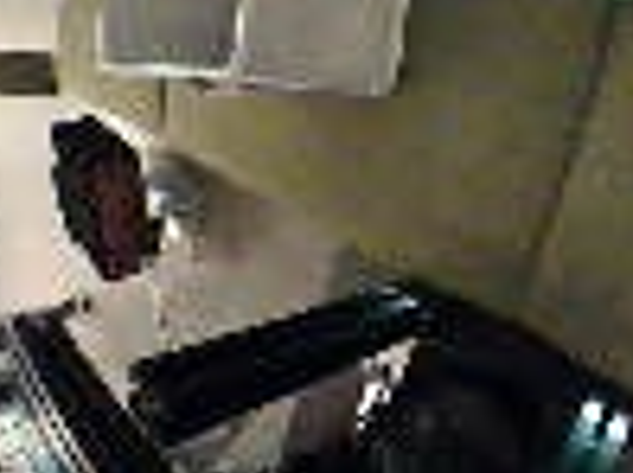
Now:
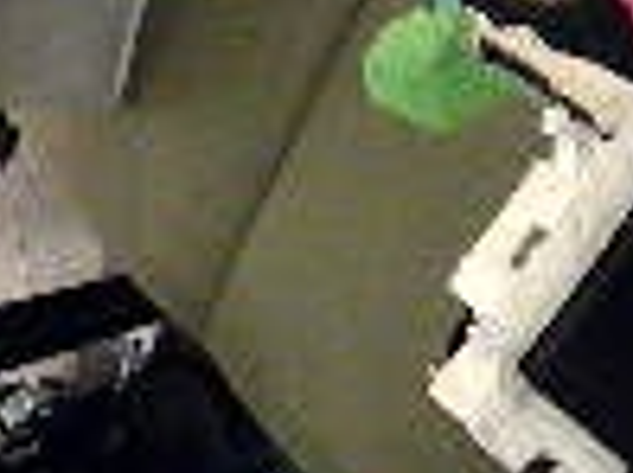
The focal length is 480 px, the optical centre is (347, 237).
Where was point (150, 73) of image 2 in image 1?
[414, 52]
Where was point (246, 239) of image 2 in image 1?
[569, 170]
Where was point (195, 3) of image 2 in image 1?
out of view
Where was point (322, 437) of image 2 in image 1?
out of view
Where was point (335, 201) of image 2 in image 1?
out of view
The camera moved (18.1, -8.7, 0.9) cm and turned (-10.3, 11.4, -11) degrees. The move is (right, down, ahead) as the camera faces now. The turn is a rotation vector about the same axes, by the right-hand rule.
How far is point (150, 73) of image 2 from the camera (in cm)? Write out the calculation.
Same point in image 1: (414, 52)
Lens distortion: too large to triangulate
Depth by eye ≈ 35.9 cm
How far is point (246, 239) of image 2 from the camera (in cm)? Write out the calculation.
Same point in image 1: (569, 170)
Lens distortion: too large to triangulate
Depth by eye ≈ 34.0 cm
